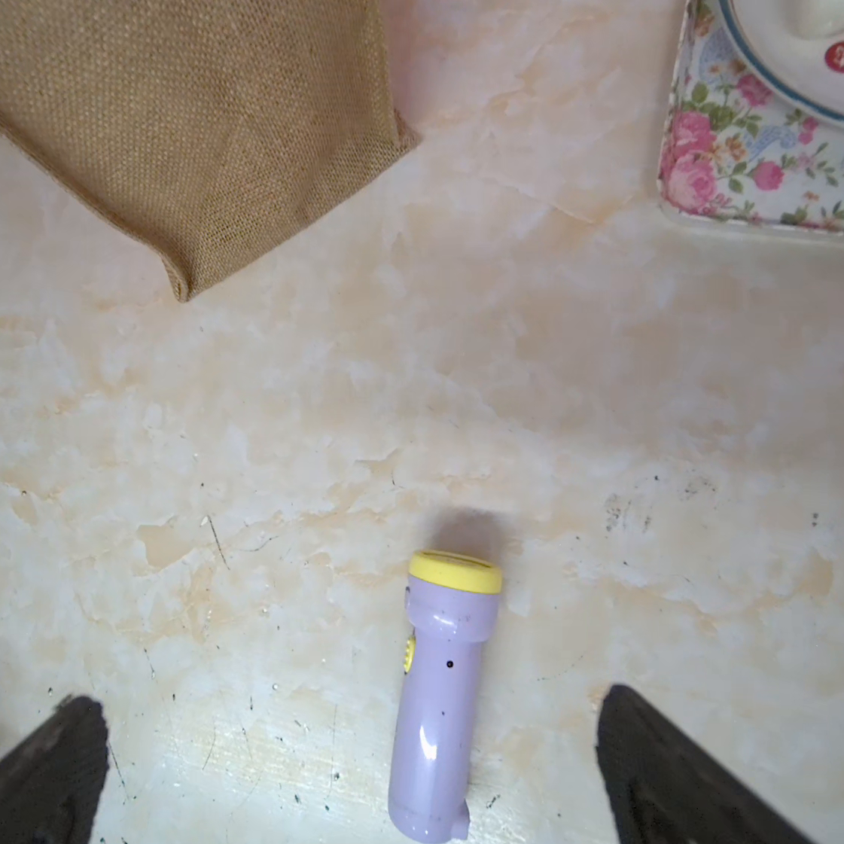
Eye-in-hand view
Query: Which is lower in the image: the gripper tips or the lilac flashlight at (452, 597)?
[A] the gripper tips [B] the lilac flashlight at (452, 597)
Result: A
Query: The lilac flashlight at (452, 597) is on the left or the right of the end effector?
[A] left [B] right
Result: B
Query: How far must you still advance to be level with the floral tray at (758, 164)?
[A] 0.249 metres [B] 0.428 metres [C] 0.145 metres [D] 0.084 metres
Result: A
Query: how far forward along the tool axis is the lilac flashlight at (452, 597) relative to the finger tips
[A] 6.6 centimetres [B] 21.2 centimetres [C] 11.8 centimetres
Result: C
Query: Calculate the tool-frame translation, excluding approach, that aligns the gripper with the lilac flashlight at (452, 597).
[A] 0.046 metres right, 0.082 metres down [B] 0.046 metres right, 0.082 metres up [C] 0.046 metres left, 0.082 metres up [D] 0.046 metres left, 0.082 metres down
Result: A
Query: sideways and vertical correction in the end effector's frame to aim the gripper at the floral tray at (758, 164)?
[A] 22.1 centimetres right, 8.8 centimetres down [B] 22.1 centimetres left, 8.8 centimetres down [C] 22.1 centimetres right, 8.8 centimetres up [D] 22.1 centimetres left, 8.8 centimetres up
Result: C
